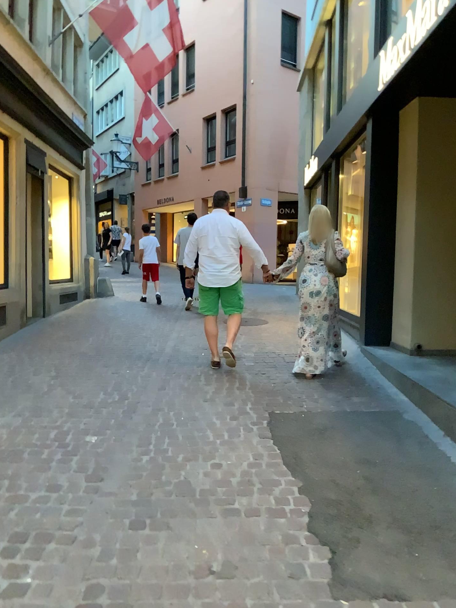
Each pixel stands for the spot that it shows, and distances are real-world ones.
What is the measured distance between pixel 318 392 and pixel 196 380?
112 centimetres

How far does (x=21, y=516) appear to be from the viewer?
2.42 metres

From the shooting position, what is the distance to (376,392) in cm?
440

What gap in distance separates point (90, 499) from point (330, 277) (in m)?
3.08

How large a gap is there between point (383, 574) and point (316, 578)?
0.89 feet

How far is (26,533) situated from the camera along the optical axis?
2289mm

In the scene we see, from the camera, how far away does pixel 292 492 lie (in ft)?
8.73

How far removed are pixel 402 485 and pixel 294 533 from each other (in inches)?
30.6

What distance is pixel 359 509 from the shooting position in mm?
2498

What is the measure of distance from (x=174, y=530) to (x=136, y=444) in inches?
38.9

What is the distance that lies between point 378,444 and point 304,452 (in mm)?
505

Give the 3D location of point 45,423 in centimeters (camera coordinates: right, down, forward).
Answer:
(-128, 83, 356)

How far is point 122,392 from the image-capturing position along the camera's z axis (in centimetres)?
431

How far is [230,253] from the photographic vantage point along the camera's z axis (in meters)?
4.98

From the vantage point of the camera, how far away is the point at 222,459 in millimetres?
3048

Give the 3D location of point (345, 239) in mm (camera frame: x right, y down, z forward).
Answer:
(1134, -632, 4929)

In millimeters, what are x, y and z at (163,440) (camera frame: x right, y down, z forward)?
(-424, 886, 3324)

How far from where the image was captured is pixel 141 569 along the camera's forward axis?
2065mm
